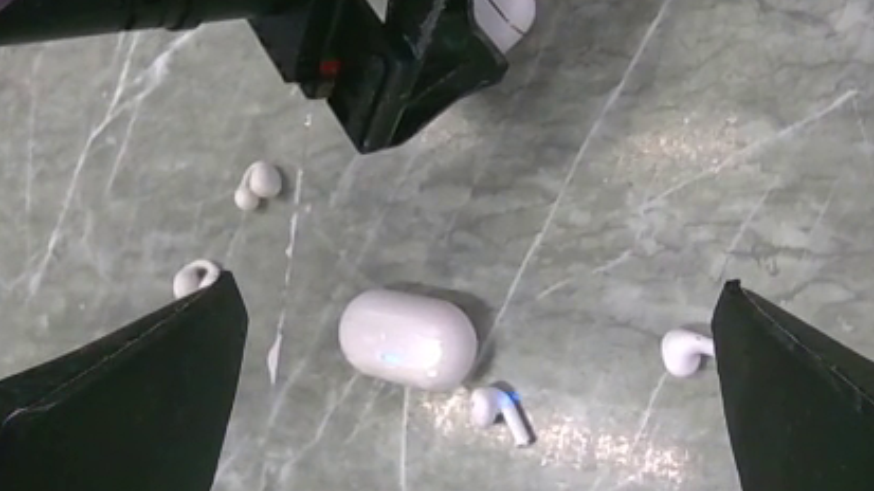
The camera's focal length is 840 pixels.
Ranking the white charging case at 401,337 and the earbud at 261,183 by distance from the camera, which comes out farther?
The earbud is deeper.
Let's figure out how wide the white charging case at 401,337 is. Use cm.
Somewhere near 3.8 cm.
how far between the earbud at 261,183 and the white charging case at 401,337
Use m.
~0.118 m
